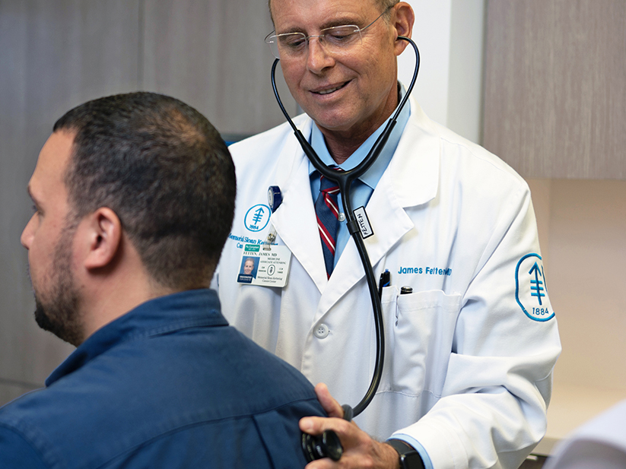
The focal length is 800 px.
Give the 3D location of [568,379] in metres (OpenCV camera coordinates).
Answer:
(0.70, 0.40, 2.25)

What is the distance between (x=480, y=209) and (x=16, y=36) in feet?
7.81

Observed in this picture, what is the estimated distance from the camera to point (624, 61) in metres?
1.82

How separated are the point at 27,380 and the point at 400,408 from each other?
7.09ft

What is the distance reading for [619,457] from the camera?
36 cm

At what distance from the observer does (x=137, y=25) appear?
2788 millimetres

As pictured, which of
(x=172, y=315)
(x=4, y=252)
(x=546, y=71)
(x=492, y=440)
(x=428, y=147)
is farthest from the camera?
(x=4, y=252)

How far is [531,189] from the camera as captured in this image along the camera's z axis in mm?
2114

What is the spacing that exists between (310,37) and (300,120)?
0.26 meters

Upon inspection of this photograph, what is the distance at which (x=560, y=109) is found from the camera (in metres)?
1.87

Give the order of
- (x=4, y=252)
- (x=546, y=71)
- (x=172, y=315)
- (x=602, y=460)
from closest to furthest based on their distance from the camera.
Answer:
(x=602, y=460)
(x=172, y=315)
(x=546, y=71)
(x=4, y=252)

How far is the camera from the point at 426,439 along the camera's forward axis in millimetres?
1069

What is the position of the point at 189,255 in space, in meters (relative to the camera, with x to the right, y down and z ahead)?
(-0.14, 0.02, 0.88)

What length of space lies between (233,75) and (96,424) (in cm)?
203

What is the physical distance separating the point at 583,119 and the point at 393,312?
2.76 ft

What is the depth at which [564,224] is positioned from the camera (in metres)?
2.24

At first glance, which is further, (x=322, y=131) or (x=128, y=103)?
(x=322, y=131)

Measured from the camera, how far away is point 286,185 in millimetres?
1417

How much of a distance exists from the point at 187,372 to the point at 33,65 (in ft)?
8.46

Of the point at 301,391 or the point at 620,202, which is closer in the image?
the point at 301,391

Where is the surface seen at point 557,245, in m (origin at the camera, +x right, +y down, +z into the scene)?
(0.67, 0.03, 2.25)

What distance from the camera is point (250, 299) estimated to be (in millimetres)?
1384

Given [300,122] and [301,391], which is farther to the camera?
[300,122]
